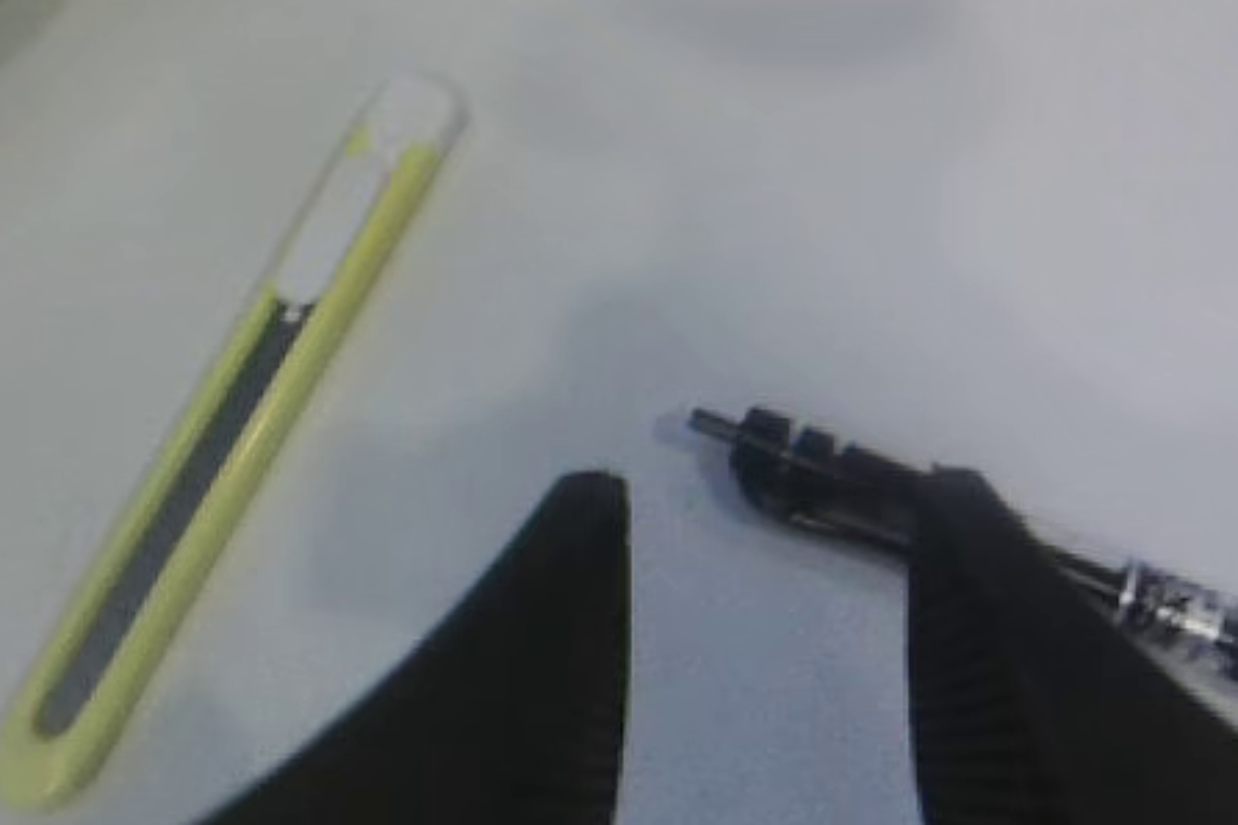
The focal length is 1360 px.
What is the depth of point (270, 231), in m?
0.25
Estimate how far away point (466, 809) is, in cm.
7.0
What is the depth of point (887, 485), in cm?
21.9
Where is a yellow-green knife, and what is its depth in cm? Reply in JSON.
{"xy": [236, 438], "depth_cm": 22.3}
